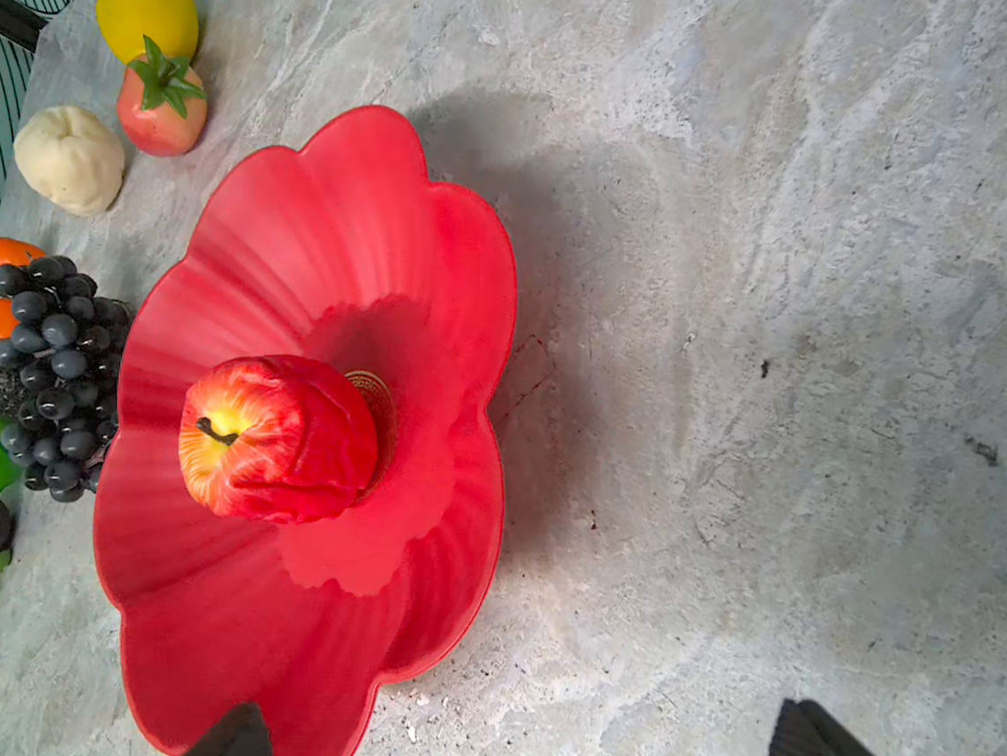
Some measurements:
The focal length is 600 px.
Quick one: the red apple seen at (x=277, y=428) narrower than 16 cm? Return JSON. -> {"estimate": true}
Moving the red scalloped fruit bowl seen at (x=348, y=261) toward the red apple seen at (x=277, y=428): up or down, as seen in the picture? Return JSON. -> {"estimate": "down"}
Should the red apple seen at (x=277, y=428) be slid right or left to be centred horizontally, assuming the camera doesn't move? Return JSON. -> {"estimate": "right"}
